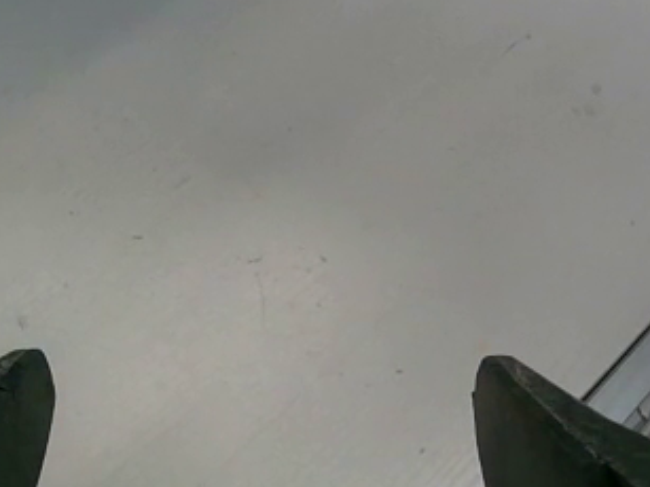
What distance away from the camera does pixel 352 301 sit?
1.313ft

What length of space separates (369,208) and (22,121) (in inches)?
6.98

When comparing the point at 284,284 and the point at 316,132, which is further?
the point at 316,132

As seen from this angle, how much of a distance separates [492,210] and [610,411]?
115 mm

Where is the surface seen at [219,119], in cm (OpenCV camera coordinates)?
(-5.4, -6.3, 42.5)

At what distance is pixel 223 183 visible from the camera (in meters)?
0.412

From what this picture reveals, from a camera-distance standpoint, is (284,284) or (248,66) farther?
(248,66)

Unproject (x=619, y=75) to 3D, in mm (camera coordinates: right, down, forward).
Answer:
(165, -94, 478)

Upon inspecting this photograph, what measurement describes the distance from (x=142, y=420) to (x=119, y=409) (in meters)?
0.011

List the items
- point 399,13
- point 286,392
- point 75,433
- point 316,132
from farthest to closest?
point 399,13 > point 316,132 > point 286,392 > point 75,433

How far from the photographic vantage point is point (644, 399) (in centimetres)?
40.8

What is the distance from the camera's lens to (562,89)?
1.535 feet

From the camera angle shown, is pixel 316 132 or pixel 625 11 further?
pixel 625 11

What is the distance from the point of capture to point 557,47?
478 millimetres

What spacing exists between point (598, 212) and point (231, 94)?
20.1 cm

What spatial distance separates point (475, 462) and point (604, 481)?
0.305 metres

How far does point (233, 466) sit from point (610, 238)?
0.227 meters

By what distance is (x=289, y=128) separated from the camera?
0.430 meters

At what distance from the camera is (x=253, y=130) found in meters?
0.426

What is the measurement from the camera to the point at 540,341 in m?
0.409

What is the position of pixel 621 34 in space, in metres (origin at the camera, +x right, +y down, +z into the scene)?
(0.170, -0.120, 0.490)

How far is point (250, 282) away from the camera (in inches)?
15.55

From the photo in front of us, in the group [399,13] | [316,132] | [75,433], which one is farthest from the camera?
[399,13]
